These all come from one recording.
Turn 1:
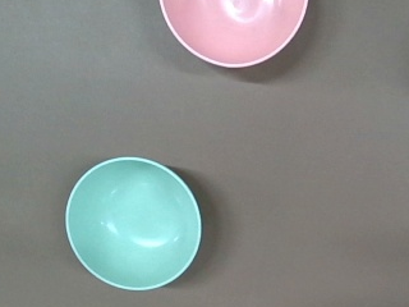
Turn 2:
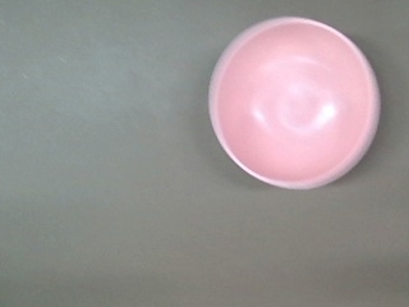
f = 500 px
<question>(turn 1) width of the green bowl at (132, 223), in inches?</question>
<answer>5.3 inches</answer>
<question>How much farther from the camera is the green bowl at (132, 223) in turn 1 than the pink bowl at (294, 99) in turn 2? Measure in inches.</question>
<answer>3.6 inches</answer>
